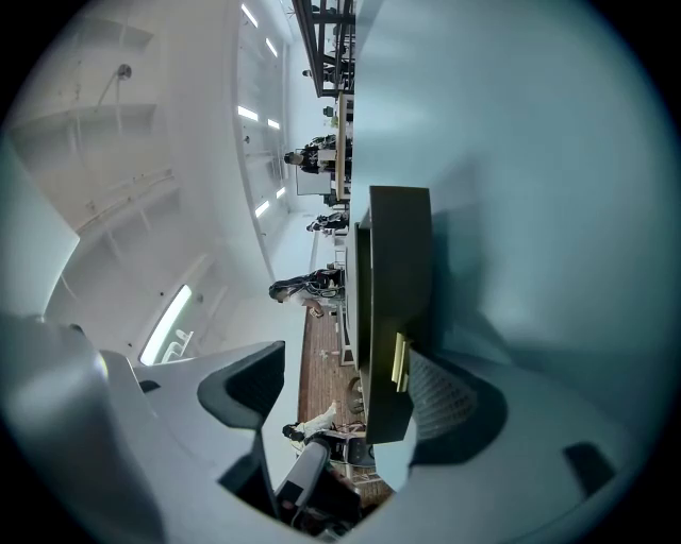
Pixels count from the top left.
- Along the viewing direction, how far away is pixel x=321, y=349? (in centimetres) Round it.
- around 286cm
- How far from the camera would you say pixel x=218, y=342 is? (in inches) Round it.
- around 103in
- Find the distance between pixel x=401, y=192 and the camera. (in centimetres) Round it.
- around 9cm
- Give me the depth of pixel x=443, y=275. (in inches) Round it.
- around 5in
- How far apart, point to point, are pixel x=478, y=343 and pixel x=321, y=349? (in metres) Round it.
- around 3.18m
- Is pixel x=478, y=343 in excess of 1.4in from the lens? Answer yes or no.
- yes
